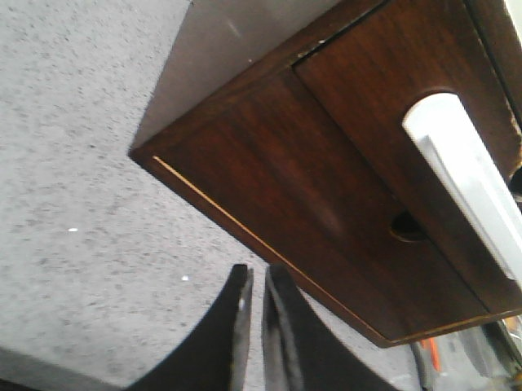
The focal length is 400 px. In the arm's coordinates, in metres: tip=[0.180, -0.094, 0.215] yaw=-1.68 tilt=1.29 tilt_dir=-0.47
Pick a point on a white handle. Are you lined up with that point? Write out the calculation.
White handle: at (437, 124)
Going straight down, the gripper lands at: (49, 372)
Error right in the picture ≈ 0.079 m
Error up in the picture ≈ 0.113 m
Picture right, in the arm's axes = (cos(yaw), sin(yaw)) = (cos(-1.68), sin(-1.68)) = (-0.109, -0.994)
Picture up, in the arm's axes = (-sin(yaw), cos(yaw)) = (0.994, -0.109)
Move = error right × picture right + error up × picture up = 0.079 × (-0.109, -0.994) + 0.113 × (0.994, -0.109) = (0.104, -0.091) m
Target = tip + move = (0.180, -0.094) + (0.104, -0.091) = (0.284, -0.185) m
Length of the move = √(0.104² + (-0.091)²) = 0.138 m
Lined up (within 0.02 m)? 0.138 ≥ 0.02, so no
